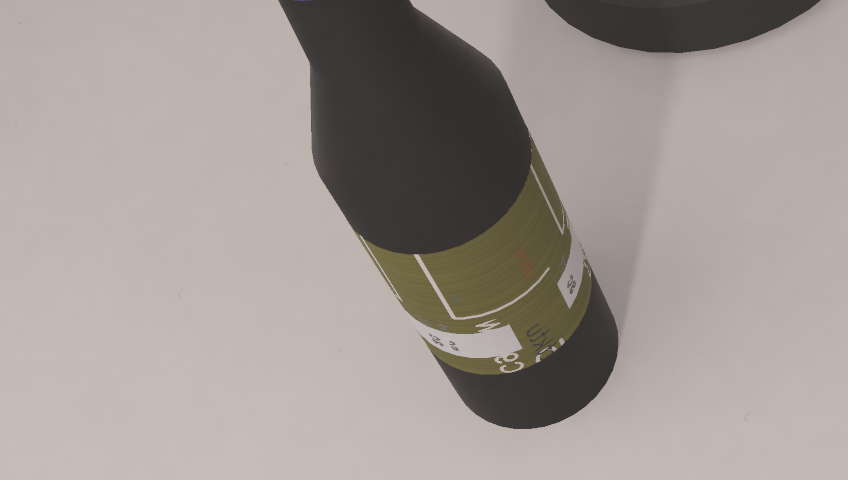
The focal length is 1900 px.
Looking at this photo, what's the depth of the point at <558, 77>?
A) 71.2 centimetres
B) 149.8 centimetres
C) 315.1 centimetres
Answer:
A)
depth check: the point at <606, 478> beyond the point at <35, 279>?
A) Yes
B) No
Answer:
B)
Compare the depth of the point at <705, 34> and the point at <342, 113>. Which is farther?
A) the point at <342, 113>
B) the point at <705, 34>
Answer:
B)
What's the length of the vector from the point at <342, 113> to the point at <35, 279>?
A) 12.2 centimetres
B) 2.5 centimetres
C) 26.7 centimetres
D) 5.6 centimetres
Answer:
C)
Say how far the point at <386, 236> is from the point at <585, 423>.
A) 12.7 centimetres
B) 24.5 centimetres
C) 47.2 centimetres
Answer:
A)
